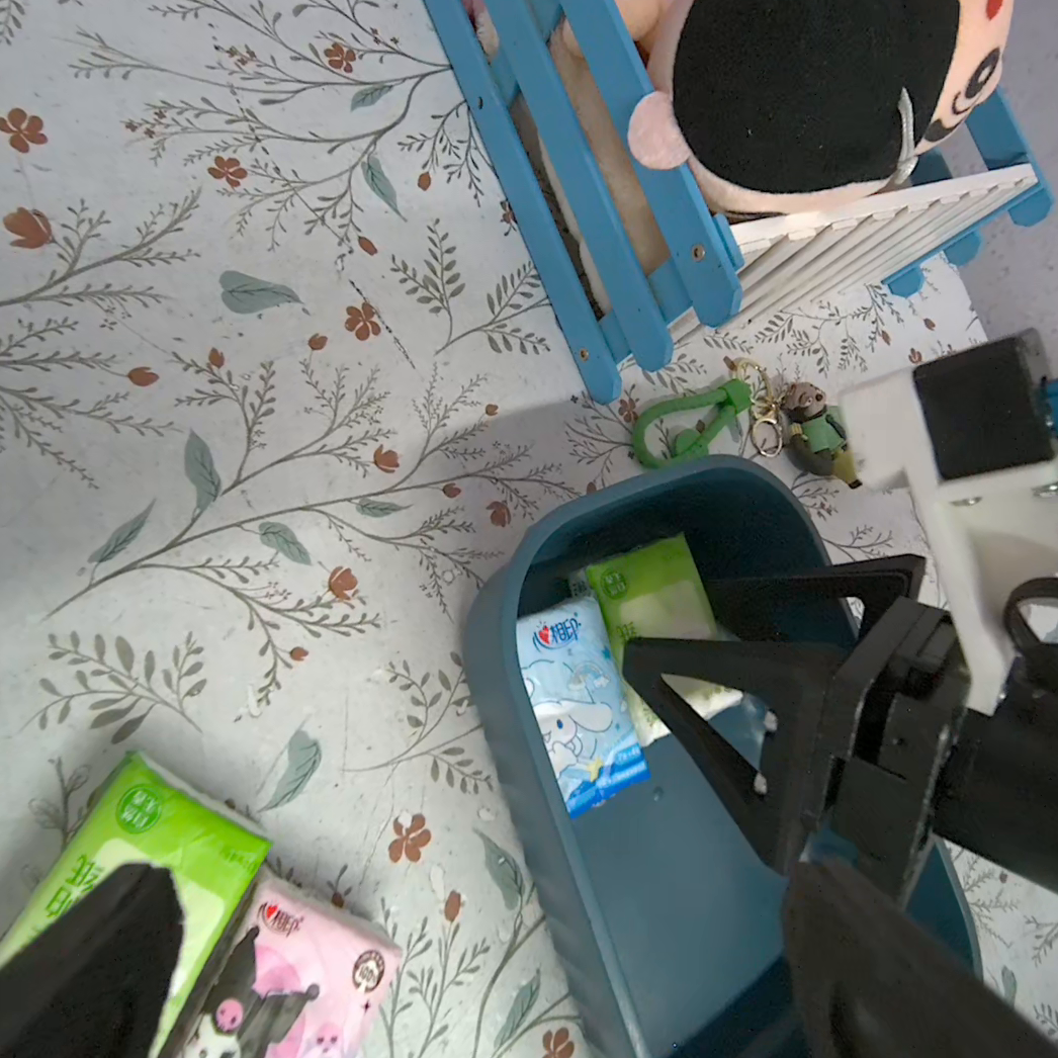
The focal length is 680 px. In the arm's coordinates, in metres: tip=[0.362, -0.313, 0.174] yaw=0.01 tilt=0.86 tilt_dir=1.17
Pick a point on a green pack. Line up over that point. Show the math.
Green pack: at (152, 824)
Where the gripper would land: (294, 800)
Gap right in the image ≈ -0.046 m
Gap up in the image ≈ -0.004 m
Image right, in the arm's axes = (cos(yaw), sin(yaw)) = (cos(0.01), sin(0.01)) = (1.000, 0.010)
Image up, in the arm's axes = (-sin(yaw), cos(yaw)) = (-0.010, 1.000)
Move = gap right × image right + gap up × image up = -0.046 × (1.000, 0.010) + (-0.004) × (-0.010, 1.000) = (-0.046, -0.004) m
New position = tip + move = (0.362, -0.313) + (-0.046, -0.004) = (0.316, -0.317) m
Distance to move = √((-0.046)² + (-0.004)²) = 0.046 m
Already lined up (within 0.02 m)? 0.046 ≥ 0.02, so no
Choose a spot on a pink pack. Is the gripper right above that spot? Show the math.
Pink pack: at (306, 976)
Where the gripper would land: (294, 800)
Gap right in the image ≈ 0.004 m
Gap up in the image ≈ -0.046 m
Image right, in the arm's axes = (cos(yaw), sin(yaw)) = (cos(0.01), sin(0.01)) = (1.000, 0.010)
Image up, in the arm's axes = (-sin(yaw), cos(yaw)) = (-0.010, 1.000)
Move = gap right × image right + gap up × image up = 0.004 × (1.000, 0.010) + (-0.046) × (-0.010, 1.000) = (0.004, -0.046) m
New position = tip + move = (0.362, -0.313) + (0.004, -0.046) = (0.366, -0.359) m
Distance to move = √(0.004² + (-0.046)²) = 0.046 m
Lined up (within 0.02 m)? 0.046 ≥ 0.02, so no
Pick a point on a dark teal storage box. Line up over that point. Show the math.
Dark teal storage box: at (657, 891)
Where the gripper would land: (294, 800)
Gap right in the image ≈ 0.157 m
Gap up in the image ≈ -0.041 m
Image right, in the arm's axes = (cos(yaw), sin(yaw)) = (cos(0.01), sin(0.01)) = (1.000, 0.010)
Image up, in the arm's axes = (-sin(yaw), cos(yaw)) = (-0.010, 1.000)
Move = gap right × image right + gap up × image up = 0.157 × (1.000, 0.010) + (-0.041) × (-0.010, 1.000) = (0.157, -0.039) m
New position = tip + move = (0.362, -0.313) + (0.157, -0.039) = (0.519, -0.352) m
Distance to move = √(0.157² + (-0.039)²) = 0.162 m
Already lined up (within 0.02 m)? 0.162 ≥ 0.02, so no
